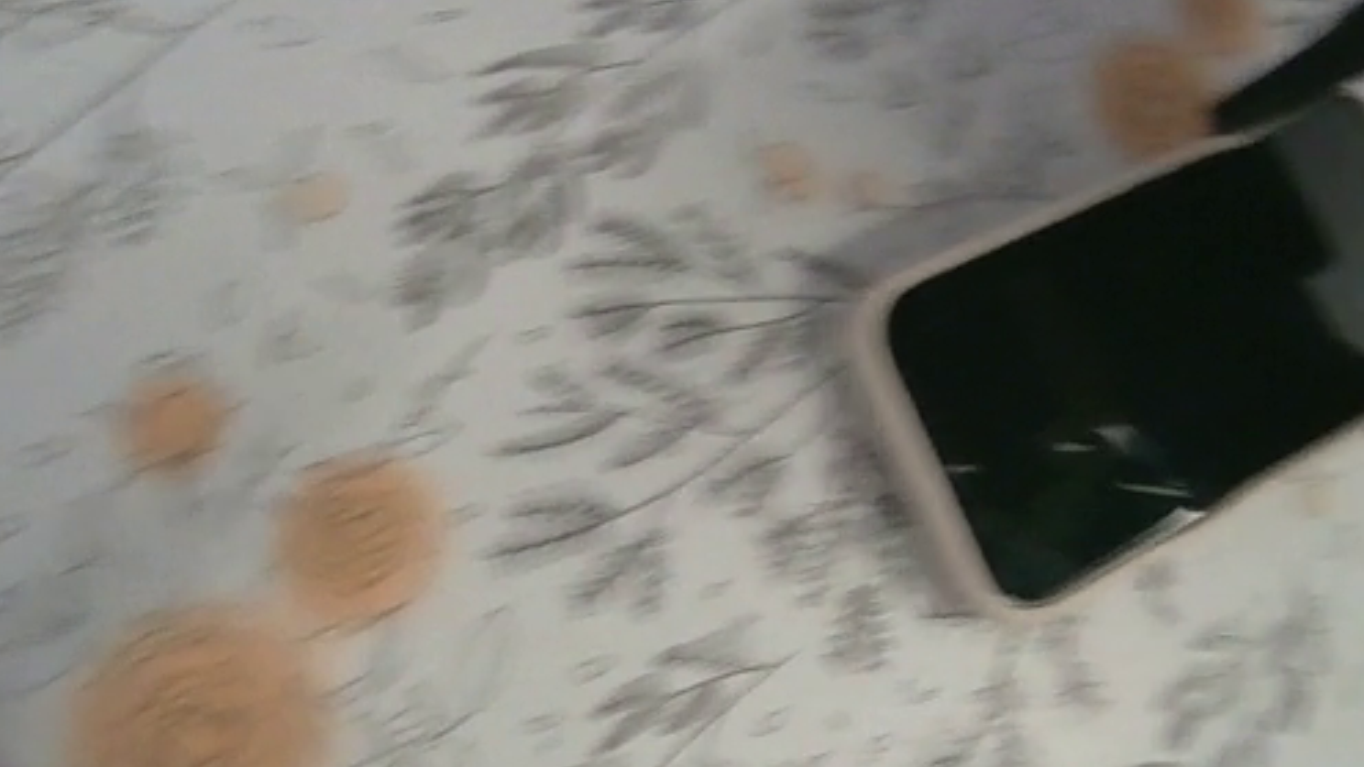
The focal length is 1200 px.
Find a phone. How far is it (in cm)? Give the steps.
Pixel: (1109, 361)
Opposite edges: (1090, 198), (1233, 499)
Span in pixels = sqrt((1233 - 1090)^2 + (499 - 198)^2) = 333 px
True span ≈ 7.4 cm
Depth = focal length * true span / span in pixels = 1200 * 7.4 / 333 = 26.7 cm
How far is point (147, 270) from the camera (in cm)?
21.1
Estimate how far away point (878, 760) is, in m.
0.23
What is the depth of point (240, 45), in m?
0.23
